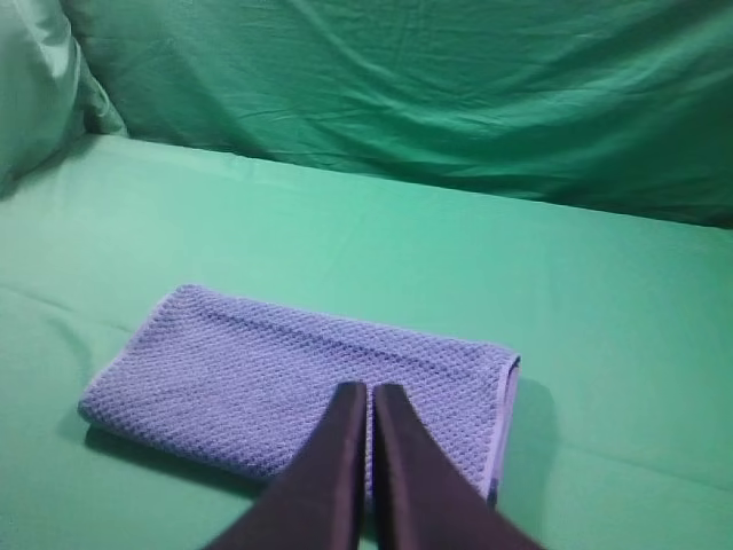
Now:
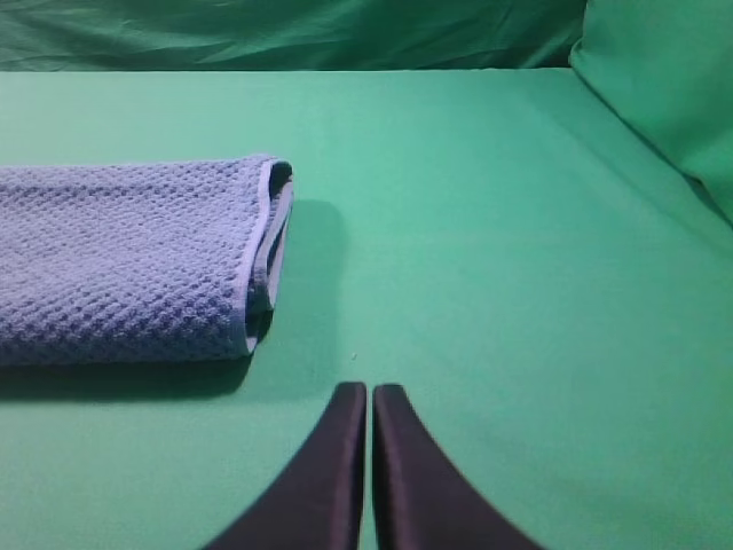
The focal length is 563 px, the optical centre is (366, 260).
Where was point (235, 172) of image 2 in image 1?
[477, 357]
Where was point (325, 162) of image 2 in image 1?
[545, 334]
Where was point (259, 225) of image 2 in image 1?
[496, 434]
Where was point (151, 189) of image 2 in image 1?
[417, 362]
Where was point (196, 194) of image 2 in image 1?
[448, 374]
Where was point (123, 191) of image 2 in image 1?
[397, 359]
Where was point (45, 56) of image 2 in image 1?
[327, 153]
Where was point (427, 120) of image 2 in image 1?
[643, 296]
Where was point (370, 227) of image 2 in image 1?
[576, 424]
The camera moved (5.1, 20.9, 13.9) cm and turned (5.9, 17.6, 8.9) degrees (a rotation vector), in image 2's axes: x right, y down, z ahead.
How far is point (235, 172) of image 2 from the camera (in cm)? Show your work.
Match in image 1: (477, 357)
Lens distortion: small
Corrected for the turn = (477, 357) rotated by (-5.9, -17.6, -8.9) degrees = (322, 411)
Disparity in y = 411 - 172 = 239 px
Pixels from centre = 411 - 260 = 151 px
Depth = (focal length * move down - pixels from centre * move ahead) / disparity = (563 * 20.9 - 151 * 13.9) / 239 = (11766.7 - 2098.9) / 239 = 9667.8 / 239 = 40.5 cm
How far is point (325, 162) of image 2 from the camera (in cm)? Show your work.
Match in image 1: (545, 334)
Lens distortion: small
Corrected for the turn = (545, 334) rotated by (-5.9, -17.6, -8.9) degrees = (382, 374)
Disparity in y = 374 - 162 = 212 px
Pixels from centre = 374 - 260 = 114 px
Depth = (focal length * move down - pixels from centre * move ahead) / disparity = (563 * 20.9 - 114 * 13.9) / 212 = (11766.7 - 1584.6) / 212 = 10182.1 / 212 = 48.0 cm
